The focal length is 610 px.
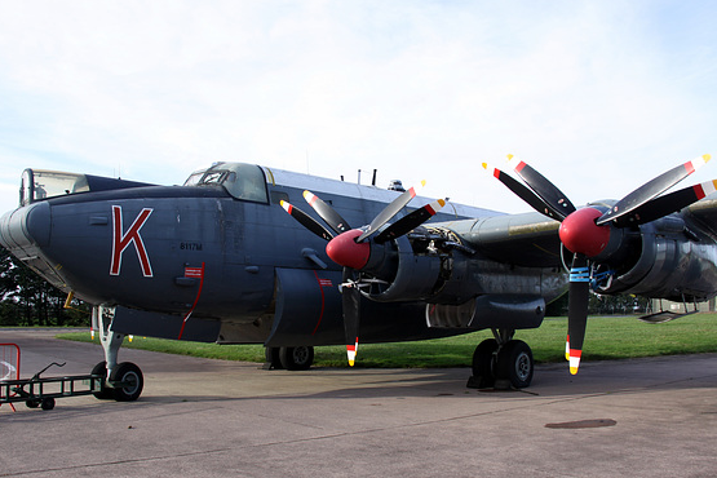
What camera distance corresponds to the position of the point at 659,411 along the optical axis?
9.63 metres

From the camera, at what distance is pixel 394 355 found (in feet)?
70.9

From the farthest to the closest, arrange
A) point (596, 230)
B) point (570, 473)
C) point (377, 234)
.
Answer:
1. point (377, 234)
2. point (596, 230)
3. point (570, 473)

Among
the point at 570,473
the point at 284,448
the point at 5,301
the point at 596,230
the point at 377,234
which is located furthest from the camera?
the point at 5,301

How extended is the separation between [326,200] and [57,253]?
18.7ft

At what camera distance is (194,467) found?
6.08 meters

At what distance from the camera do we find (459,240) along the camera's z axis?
1264cm

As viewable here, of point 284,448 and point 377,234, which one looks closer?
point 284,448

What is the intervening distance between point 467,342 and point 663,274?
20851mm

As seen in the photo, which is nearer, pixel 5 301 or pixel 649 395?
pixel 649 395

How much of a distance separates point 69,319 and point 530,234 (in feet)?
219

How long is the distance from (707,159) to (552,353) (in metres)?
14.9

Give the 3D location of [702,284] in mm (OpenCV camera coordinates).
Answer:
(6154, 824, 11084)

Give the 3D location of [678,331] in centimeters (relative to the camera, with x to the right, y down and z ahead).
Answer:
(1937, 560, 3734)

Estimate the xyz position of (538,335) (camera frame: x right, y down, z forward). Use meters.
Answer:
(11.12, 5.98, 38.09)

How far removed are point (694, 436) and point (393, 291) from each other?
525 centimetres

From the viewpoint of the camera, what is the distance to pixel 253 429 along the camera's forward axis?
8.12m

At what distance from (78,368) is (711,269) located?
651 inches

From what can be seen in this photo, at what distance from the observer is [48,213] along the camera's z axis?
1017 cm

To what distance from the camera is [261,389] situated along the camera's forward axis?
12844 millimetres

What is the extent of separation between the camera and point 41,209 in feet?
33.3

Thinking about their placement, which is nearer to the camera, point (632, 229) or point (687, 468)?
point (687, 468)

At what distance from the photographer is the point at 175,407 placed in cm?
1009
